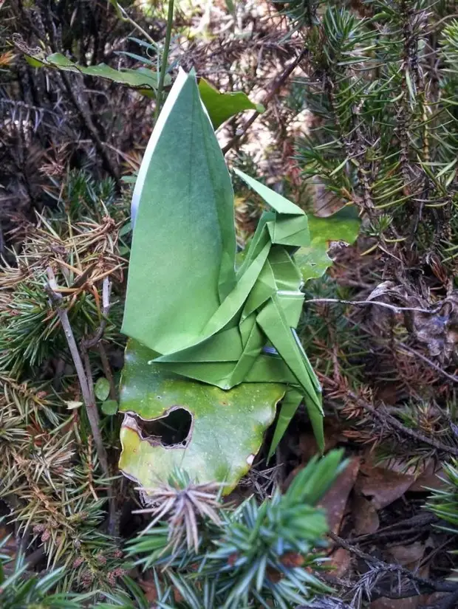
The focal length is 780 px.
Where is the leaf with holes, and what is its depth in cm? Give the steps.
Location: (207, 431)
Edge pixels: (120, 410), (261, 435)
Size in pixels = sqrt((261 - 120)**2 + (435 - 410)**2) = 143 px
Actual size ~ 5.5 cm
Distance from the camera = focal length * actual size / size in pixels = 780 * 5.5 / 143 = 30.0 cm
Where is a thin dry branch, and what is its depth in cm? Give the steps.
Location: (79, 370)
Edge pixels: (48, 268), (108, 476)
Size in pixels = sqrt((108 - 48)**2 + (476 - 268)**2) = 216 px
Actual size ~ 8.7 cm
Distance from the camera = focal length * actual size / size in pixels = 780 * 8.7 / 216 = 31.4 cm
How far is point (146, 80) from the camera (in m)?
0.340
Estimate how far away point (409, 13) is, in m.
0.303
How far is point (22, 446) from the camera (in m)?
0.313
